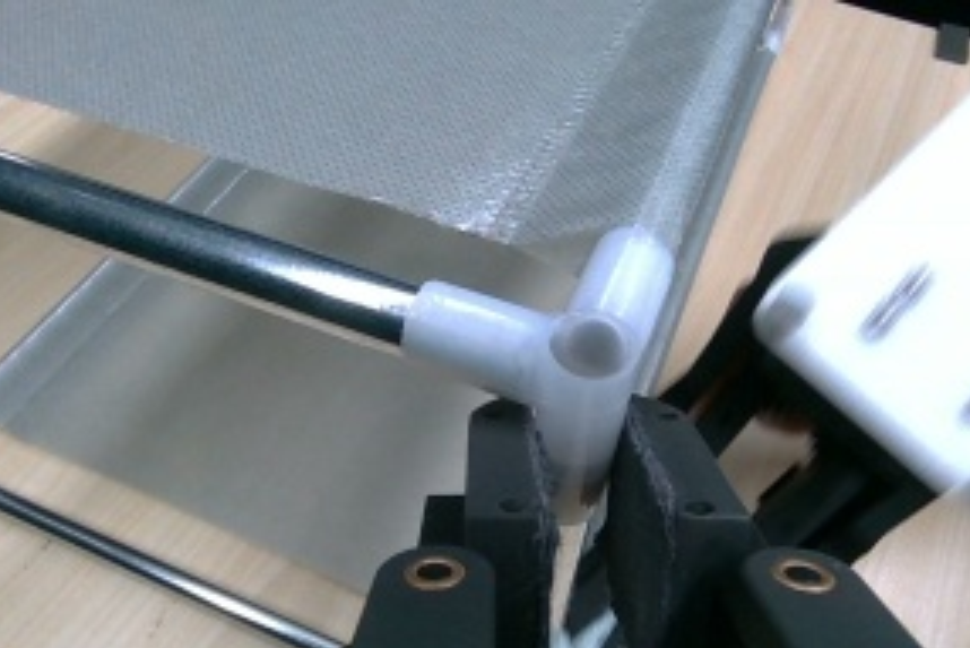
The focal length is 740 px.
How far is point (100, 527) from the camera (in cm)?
29.0
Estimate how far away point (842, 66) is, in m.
0.49
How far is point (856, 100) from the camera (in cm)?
46.8
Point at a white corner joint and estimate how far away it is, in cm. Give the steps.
Pixel: (551, 361)
Edge pixels: (508, 397), (667, 248)
Size in pixels = √((667 - 508)² + (397 - 248)²) = 218 px
Physical size ≈ 2.9 cm
Depth = focal length × physical size / size in pixels = 740 × 2.9 / 218 = 9.8 cm
